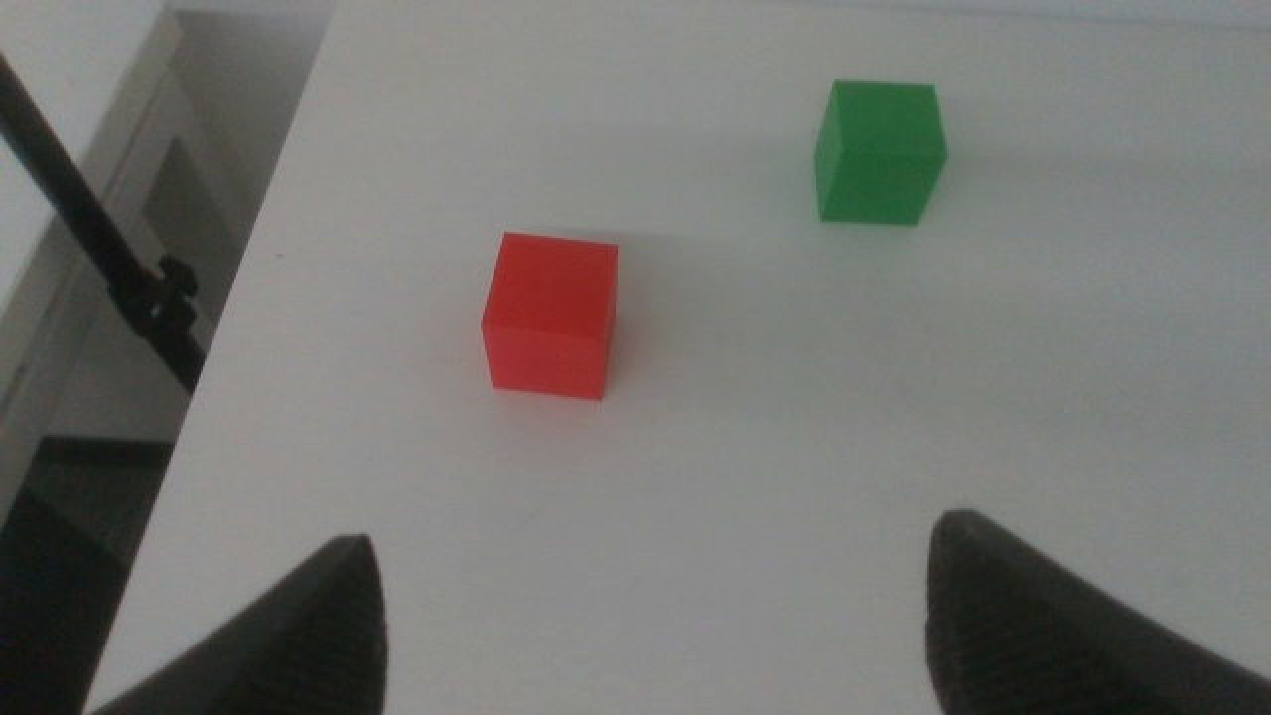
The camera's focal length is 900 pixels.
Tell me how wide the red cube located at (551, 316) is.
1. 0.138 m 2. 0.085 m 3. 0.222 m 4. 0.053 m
4.
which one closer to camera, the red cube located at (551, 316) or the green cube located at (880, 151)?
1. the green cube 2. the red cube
2.
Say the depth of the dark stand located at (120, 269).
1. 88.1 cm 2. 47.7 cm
2.
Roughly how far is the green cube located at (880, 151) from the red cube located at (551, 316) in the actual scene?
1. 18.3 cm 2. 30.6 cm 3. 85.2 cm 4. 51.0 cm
1.
